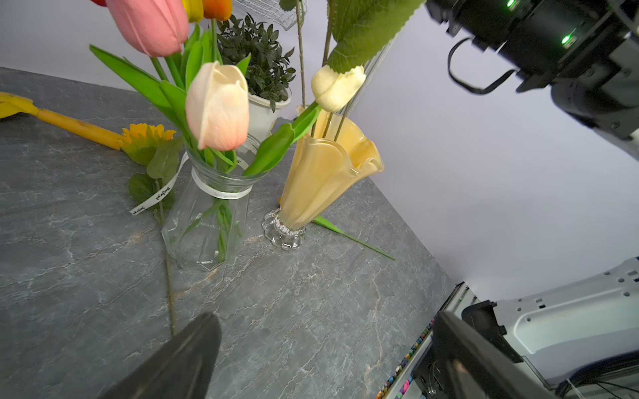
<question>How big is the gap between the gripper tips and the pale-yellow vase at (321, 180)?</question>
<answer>23.6 cm.</answer>
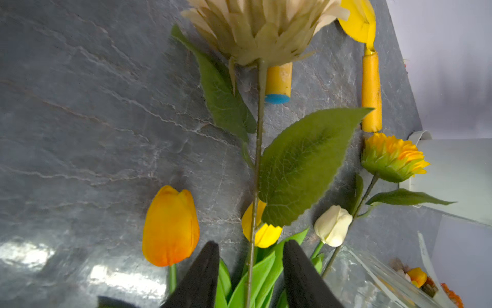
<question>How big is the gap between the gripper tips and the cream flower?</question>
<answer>10.8 cm.</answer>
